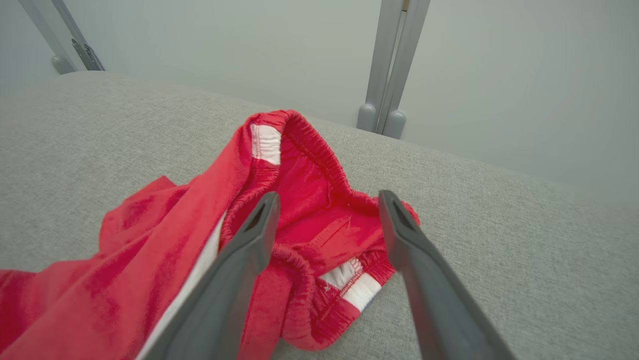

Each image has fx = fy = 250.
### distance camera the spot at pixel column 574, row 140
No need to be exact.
around 437 mm

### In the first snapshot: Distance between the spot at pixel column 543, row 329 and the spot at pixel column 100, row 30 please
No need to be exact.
around 1088 mm

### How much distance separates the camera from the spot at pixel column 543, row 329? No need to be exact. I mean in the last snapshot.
around 159 mm

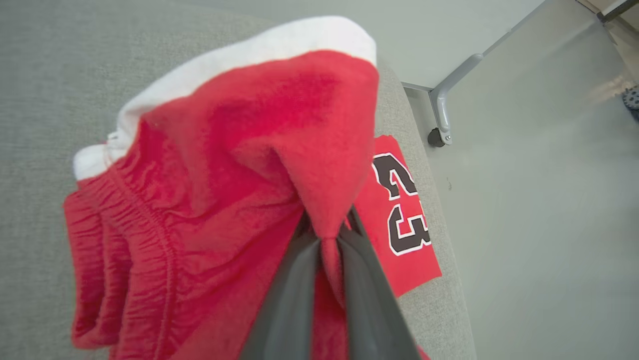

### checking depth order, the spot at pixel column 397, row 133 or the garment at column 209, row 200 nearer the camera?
the garment at column 209, row 200

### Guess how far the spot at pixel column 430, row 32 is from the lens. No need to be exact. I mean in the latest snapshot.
around 609 mm

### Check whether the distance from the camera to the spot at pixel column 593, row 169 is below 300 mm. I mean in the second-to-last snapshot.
no

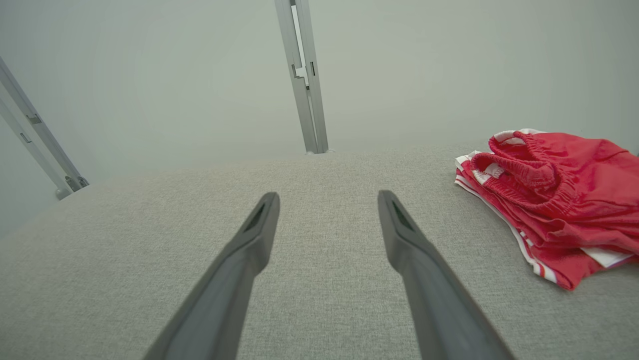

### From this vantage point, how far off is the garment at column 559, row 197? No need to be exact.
around 201 mm

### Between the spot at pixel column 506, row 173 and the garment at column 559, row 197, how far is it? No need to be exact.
around 66 mm

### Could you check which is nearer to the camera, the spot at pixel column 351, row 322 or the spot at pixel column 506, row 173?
the spot at pixel column 351, row 322

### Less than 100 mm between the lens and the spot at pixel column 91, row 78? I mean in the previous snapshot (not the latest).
no

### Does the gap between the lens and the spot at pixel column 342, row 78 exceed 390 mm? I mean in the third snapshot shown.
yes

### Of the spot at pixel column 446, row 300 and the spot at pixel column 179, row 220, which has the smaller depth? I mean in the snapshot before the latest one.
the spot at pixel column 179, row 220

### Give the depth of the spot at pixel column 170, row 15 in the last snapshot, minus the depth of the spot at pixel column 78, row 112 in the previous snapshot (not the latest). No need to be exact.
483 mm

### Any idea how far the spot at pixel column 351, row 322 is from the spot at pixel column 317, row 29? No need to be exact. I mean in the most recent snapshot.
around 655 mm

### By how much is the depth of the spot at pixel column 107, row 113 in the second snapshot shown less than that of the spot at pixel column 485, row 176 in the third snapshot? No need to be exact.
95 mm

